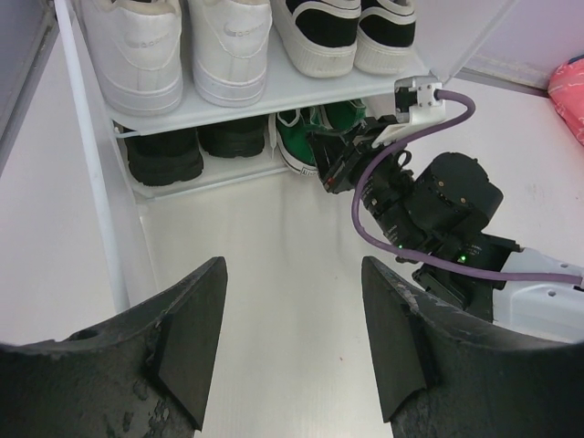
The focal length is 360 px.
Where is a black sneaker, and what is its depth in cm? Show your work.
Location: (317, 29)
Edge pixels: (282, 38), (355, 38)
Size in pixels = 355 − 282 = 73 px
True size ≈ 8.2 cm
Depth = focal length × true size ÷ size in pixels = 360 × 8.2 ÷ 73 = 40.4 cm
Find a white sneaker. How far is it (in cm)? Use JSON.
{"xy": [230, 27], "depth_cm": 29.8}
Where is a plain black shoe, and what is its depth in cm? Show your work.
Location: (232, 139)
Edge pixels: (201, 145), (264, 134)
Size in pixels = √((264 − 201)² + (145 − 134)²) = 64 px
True size ≈ 8.7 cm
Depth = focal length × true size ÷ size in pixels = 360 × 8.7 ÷ 64 = 48.9 cm
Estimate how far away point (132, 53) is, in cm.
28.0
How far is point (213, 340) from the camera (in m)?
0.125
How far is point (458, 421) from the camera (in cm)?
6.6
